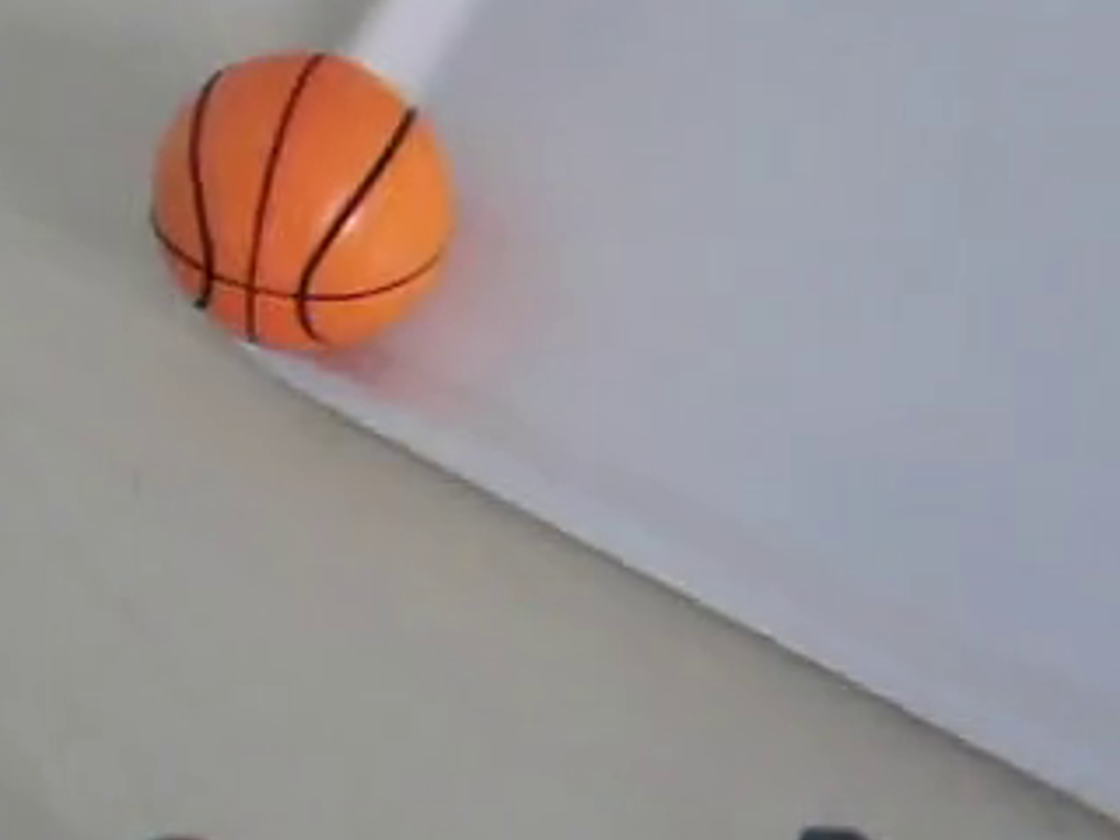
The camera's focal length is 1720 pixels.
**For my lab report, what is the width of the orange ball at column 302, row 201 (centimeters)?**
5.7

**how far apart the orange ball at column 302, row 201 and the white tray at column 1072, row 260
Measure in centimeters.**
14.5

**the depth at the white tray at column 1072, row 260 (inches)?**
12.8

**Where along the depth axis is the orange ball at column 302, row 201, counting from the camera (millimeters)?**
318

